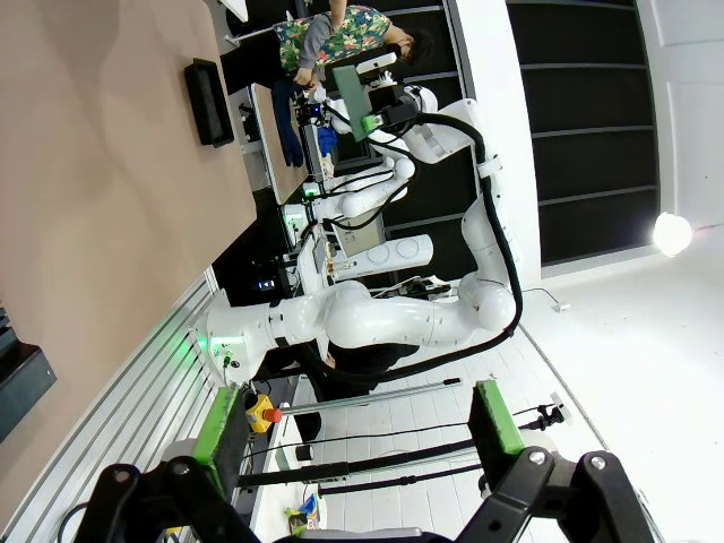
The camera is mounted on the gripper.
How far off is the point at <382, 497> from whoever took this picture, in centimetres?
Around 264.1 centimetres.
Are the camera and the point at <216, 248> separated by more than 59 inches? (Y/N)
N.
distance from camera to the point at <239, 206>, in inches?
Around 35.6 inches.
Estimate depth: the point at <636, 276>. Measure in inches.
Around 178.1 inches.
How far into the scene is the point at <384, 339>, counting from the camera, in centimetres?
Around 90.2 centimetres.
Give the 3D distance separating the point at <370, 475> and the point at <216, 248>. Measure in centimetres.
Around 259.7 centimetres.
